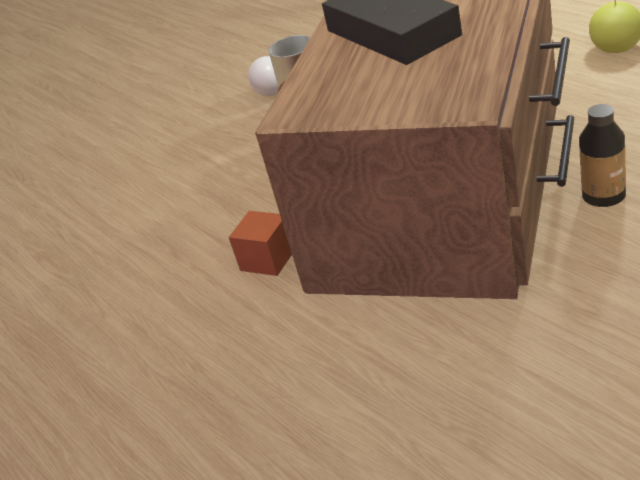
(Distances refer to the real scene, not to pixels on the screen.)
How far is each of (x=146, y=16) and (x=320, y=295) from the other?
3.566ft

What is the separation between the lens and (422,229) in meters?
1.039

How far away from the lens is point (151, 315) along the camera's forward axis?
1190mm

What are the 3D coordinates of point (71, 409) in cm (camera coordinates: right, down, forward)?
(-29.1, 19.9, 108.4)

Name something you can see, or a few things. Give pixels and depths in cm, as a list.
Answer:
- box (395, 25): 106.5 cm
- cube (260, 243): 117.0 cm

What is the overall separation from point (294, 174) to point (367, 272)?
0.511 ft

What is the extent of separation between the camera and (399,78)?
1.047m

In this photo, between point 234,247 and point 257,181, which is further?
point 257,181

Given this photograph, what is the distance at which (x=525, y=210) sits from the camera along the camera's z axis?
1.043 metres

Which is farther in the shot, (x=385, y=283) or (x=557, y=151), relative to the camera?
(x=557, y=151)

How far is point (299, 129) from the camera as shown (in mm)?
1005

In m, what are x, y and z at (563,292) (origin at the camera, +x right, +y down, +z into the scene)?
(0.279, 0.060, 1.059)

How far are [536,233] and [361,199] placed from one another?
0.254 meters

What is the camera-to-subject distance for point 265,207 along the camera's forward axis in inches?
52.25

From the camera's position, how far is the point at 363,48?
3.693 ft

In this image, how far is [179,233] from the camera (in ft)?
4.340

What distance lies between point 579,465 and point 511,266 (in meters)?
0.248

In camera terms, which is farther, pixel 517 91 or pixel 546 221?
pixel 546 221
